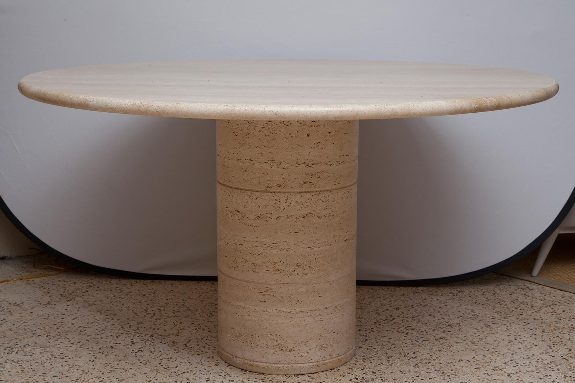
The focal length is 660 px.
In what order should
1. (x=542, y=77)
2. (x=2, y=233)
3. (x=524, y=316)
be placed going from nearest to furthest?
(x=542, y=77) < (x=524, y=316) < (x=2, y=233)

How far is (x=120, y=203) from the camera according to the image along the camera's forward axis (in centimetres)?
302

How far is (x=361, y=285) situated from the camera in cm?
298

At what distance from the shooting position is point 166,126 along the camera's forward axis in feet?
9.67

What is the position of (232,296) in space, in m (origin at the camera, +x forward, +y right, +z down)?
(2.13, -0.18, 0.34)

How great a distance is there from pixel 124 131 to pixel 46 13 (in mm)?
598

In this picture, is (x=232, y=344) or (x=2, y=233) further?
(x=2, y=233)

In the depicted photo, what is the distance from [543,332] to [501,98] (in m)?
1.29

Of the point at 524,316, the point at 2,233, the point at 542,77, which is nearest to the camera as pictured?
the point at 542,77

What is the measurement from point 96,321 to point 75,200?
70 cm

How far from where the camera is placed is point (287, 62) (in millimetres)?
2654

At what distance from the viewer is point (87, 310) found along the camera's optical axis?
2.67 metres

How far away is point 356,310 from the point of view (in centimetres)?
267

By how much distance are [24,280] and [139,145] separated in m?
0.80

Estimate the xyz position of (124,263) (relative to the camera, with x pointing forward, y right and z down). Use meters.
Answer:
(3.04, -0.75, 0.33)

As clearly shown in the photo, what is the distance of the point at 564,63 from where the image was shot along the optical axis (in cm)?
283

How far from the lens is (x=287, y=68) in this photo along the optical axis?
7.62ft

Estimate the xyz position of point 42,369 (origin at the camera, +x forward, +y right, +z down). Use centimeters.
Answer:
(215, -80, 58)

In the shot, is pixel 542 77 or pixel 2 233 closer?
pixel 542 77

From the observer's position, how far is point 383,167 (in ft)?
9.61

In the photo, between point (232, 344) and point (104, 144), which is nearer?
point (232, 344)

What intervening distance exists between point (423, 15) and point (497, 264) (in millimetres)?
1145

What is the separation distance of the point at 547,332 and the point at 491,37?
4.06ft
